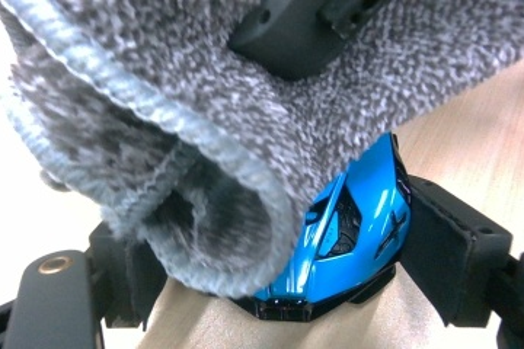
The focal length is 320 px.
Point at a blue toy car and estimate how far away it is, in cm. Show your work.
Position in the image: (339, 268)
Edge pixels: (289, 320), (405, 171)
Size in pixels = sqrt((405 - 289)^2 + (320 - 171)^2) = 189 px
Actual size: about 5.3 cm
Distance from the camera = focal length * actual size / size in pixels = 320 * 5.3 / 189 = 9.0 cm
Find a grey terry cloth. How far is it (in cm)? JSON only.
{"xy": [194, 176], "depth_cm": 5.6}
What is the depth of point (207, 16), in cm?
5.4
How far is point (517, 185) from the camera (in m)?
0.12
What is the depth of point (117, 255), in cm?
6.7
